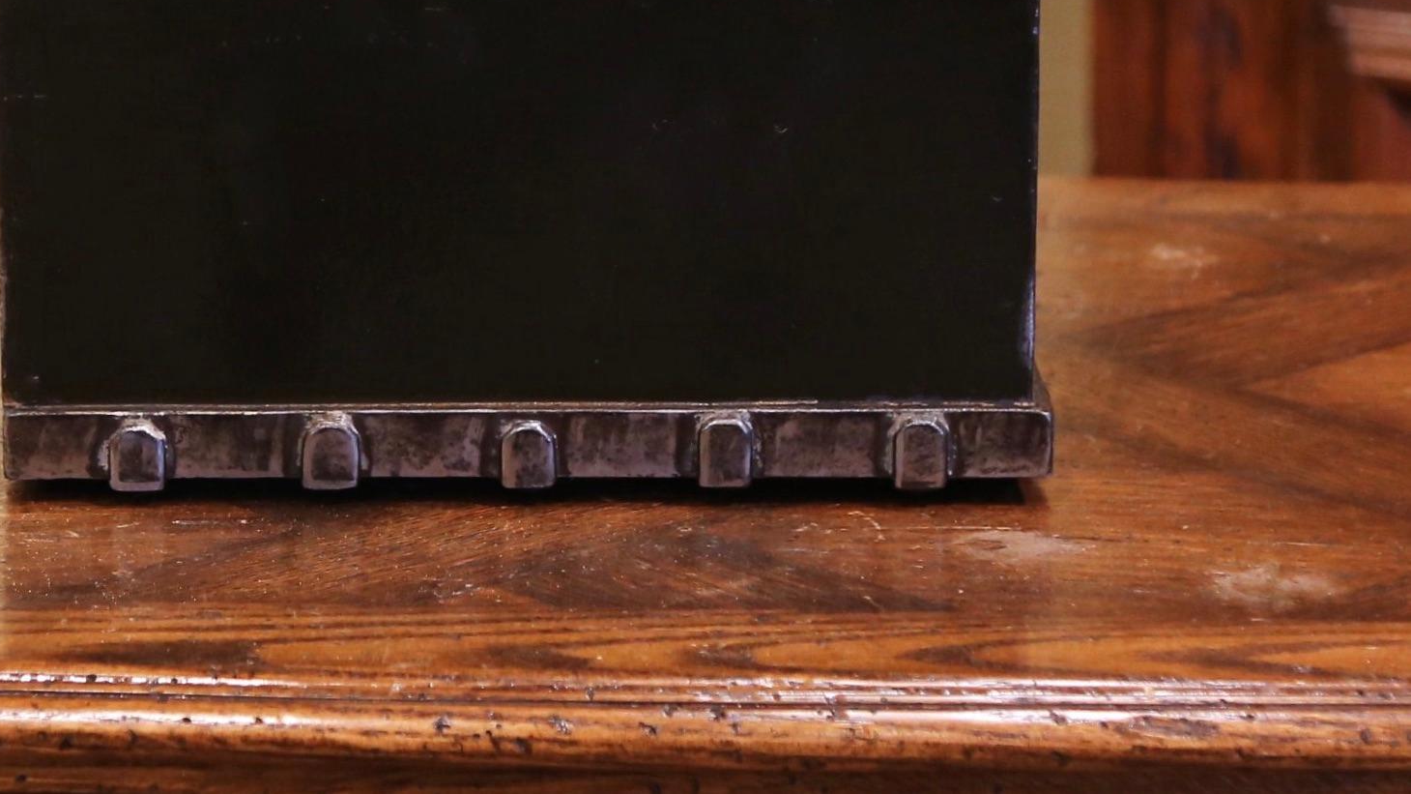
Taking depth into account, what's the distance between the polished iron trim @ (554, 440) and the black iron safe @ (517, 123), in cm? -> 9.7 cm
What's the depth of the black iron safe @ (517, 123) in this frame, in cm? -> 113.5 cm
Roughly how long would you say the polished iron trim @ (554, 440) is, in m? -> 0.308 m
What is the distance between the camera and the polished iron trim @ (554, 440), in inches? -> 45.5 in
